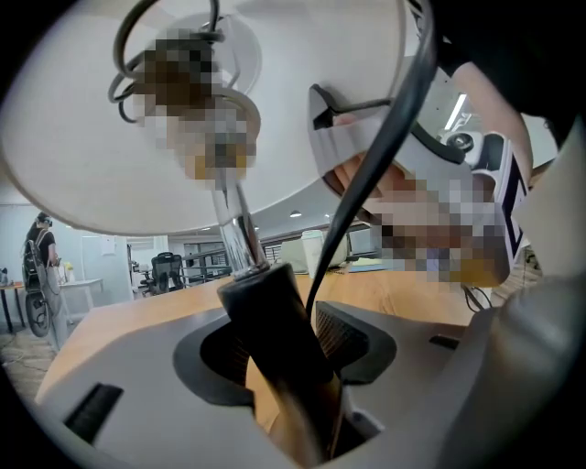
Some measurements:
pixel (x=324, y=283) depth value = 17.5in
